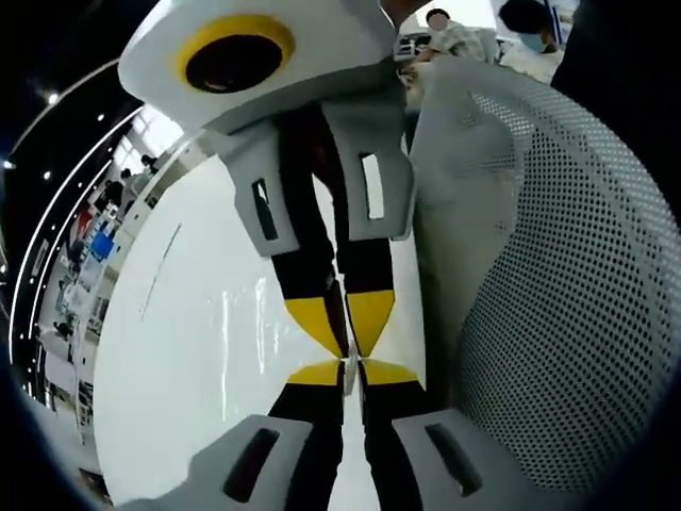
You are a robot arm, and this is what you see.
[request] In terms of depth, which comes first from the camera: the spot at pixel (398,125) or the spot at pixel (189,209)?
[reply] The spot at pixel (398,125)
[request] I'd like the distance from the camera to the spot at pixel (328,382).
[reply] 0.080 m
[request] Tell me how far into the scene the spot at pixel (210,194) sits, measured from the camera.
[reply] 0.517 m
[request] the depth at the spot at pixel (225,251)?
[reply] 0.333 m
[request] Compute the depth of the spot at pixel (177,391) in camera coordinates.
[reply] 0.215 m
